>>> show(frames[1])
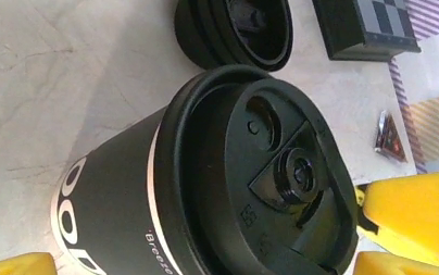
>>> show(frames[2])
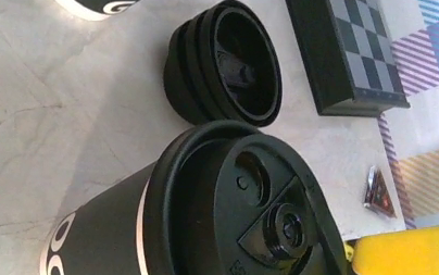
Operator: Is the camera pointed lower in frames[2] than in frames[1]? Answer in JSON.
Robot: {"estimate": "no"}
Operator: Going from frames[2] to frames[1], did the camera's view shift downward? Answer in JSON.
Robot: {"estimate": "yes"}
